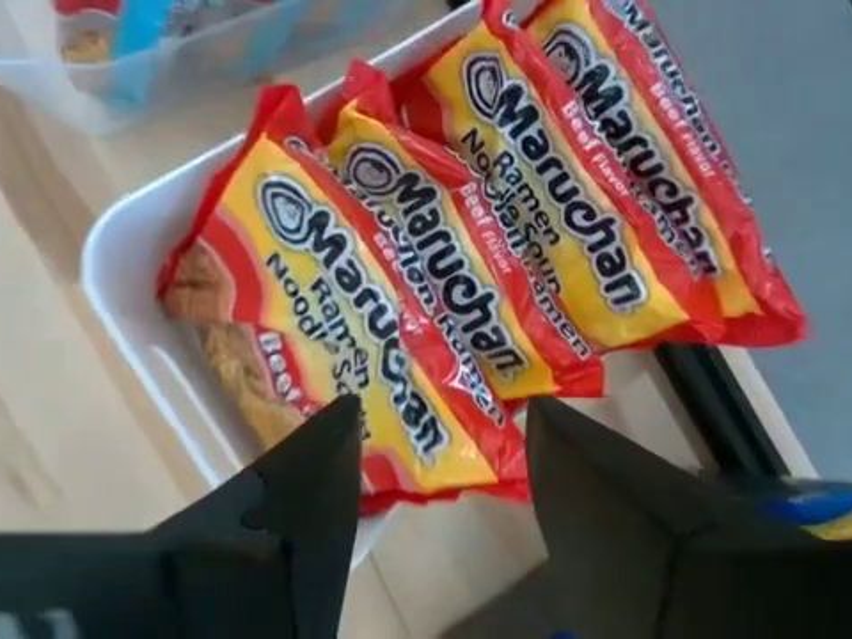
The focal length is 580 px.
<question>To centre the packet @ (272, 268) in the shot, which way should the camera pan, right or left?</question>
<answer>left</answer>
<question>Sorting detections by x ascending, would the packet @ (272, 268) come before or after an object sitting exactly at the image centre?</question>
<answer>before</answer>
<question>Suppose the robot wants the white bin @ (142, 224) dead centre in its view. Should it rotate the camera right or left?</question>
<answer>left</answer>
